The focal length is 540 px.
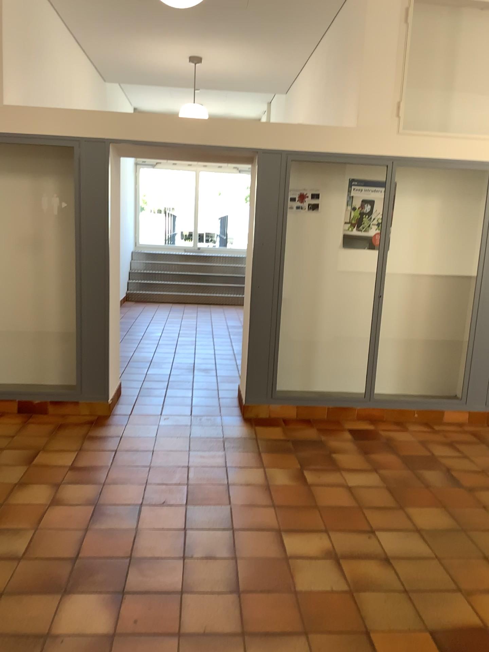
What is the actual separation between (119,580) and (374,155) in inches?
135

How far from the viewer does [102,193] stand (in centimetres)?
413

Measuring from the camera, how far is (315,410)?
4742 millimetres

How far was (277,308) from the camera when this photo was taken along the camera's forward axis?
15.2 ft

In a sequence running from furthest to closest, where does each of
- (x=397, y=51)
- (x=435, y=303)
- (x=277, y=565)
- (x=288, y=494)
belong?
(x=435, y=303), (x=397, y=51), (x=288, y=494), (x=277, y=565)

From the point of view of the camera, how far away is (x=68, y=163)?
437 centimetres

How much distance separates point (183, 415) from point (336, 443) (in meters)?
1.31

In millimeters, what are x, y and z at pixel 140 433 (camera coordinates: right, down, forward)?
(-793, 875, 4160)

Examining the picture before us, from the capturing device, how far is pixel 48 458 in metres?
3.63

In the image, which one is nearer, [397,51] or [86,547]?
[86,547]

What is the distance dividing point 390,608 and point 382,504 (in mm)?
933

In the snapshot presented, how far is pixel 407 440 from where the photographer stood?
4.26 m

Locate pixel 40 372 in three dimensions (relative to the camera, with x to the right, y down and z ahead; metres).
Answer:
(-1.77, 0.46, 4.73)

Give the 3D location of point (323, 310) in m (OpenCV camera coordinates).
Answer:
(0.71, -0.07, 4.85)

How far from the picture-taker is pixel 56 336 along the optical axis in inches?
185

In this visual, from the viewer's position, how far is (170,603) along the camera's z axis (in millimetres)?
2307

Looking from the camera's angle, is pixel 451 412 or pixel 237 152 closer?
pixel 237 152

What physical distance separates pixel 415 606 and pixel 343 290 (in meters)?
2.89

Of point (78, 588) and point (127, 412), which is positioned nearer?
point (78, 588)

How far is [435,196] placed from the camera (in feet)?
15.7

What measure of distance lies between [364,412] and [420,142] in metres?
2.30

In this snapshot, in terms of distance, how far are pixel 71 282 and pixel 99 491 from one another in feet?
6.74

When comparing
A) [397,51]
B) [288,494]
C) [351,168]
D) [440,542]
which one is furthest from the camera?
[351,168]
